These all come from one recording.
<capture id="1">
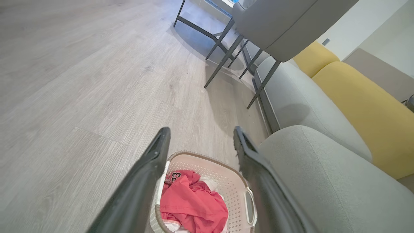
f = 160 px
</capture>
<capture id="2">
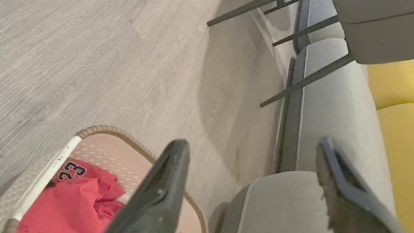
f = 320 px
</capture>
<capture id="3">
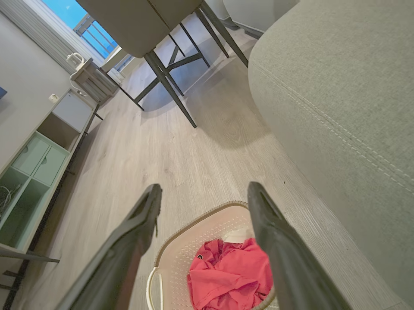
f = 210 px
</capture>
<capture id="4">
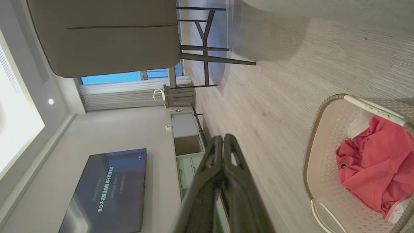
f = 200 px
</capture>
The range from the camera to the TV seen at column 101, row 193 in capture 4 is 229.9 cm.
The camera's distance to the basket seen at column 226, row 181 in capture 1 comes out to 57.5 cm.
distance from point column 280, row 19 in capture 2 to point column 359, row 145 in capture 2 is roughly 96.6 cm
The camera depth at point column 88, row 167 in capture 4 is 266.1 cm.
